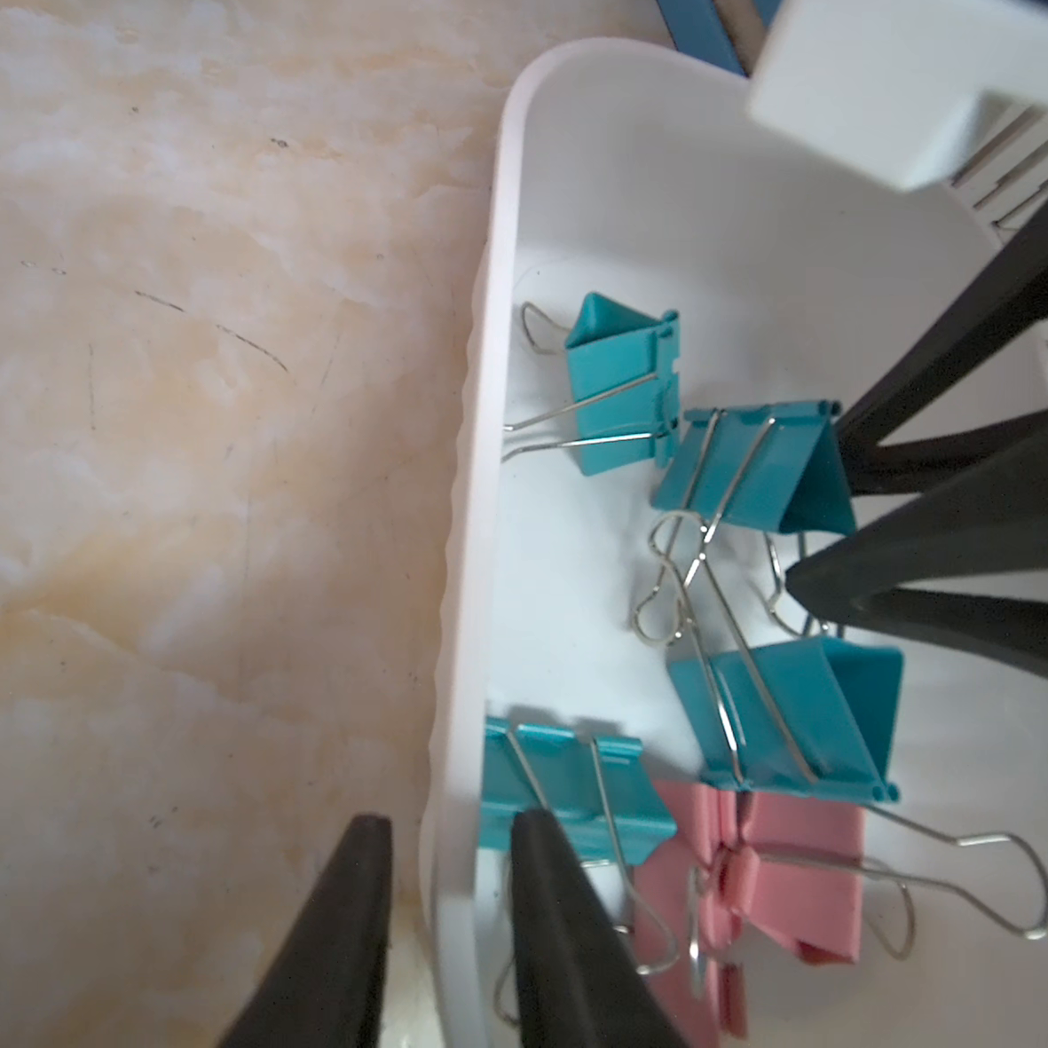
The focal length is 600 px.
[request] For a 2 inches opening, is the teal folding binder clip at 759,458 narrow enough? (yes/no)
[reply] yes
